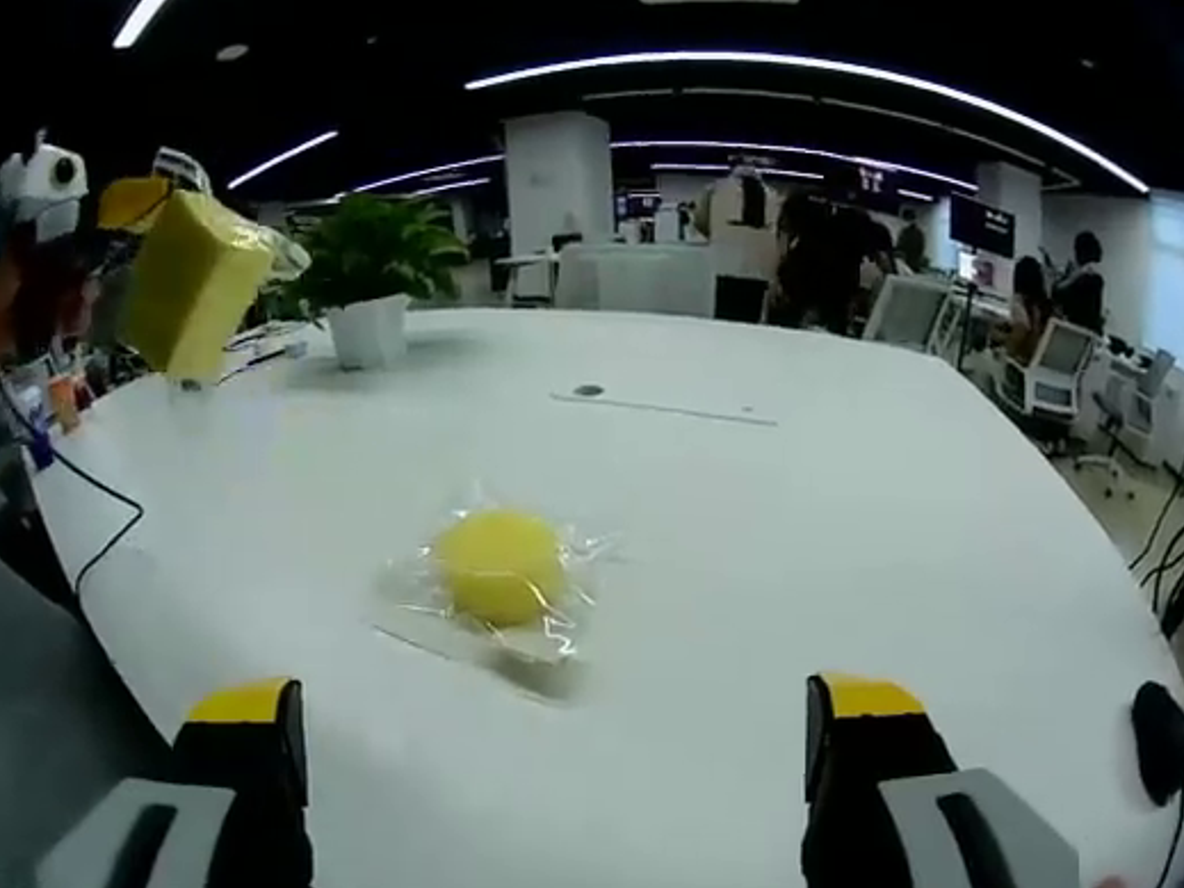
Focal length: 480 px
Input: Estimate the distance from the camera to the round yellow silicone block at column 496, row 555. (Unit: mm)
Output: 280 mm or so.
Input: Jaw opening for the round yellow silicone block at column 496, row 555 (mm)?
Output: Approximately 69 mm.
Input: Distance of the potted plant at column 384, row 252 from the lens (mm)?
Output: It's roughly 718 mm from the lens.
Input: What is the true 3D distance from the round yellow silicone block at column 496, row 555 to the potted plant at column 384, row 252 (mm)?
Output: Around 659 mm, point to point.
